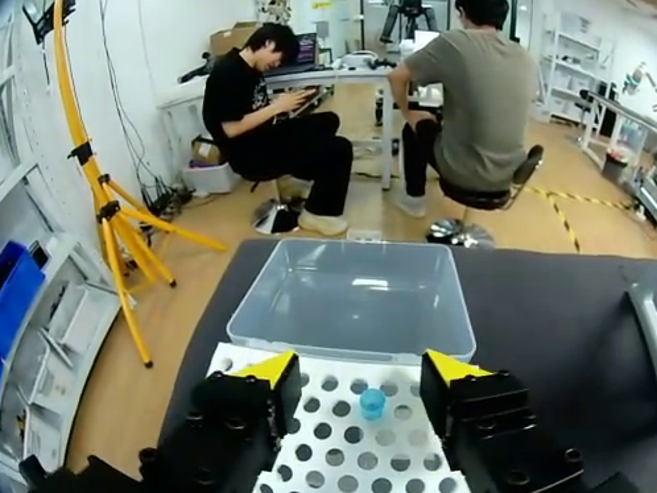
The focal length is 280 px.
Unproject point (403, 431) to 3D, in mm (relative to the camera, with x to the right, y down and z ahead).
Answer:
(28, 75, 93)

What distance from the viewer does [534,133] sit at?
7.809 ft

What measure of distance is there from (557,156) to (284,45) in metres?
2.636

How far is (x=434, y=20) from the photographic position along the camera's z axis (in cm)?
189.1

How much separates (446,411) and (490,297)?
6.53 inches

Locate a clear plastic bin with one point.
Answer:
(351,302)

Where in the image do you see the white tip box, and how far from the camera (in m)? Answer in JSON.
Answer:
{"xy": [358, 487], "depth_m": 0.078}

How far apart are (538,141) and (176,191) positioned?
351.0 cm

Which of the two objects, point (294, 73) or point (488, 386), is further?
point (294, 73)

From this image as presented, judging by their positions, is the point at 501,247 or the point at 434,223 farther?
the point at 434,223

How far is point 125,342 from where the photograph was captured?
3.536 feet

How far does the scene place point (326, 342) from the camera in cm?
18.1

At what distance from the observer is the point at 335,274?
0.215m

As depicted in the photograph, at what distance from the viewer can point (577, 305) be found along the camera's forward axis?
0.586ft

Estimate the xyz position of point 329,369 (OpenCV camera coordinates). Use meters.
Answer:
(-0.001, 0.055, 0.117)

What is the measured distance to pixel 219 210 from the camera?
177.7 centimetres

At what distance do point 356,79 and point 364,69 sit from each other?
0.081 metres

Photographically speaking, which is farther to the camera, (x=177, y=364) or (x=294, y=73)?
(x=294, y=73)

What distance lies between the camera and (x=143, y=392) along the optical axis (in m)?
0.896
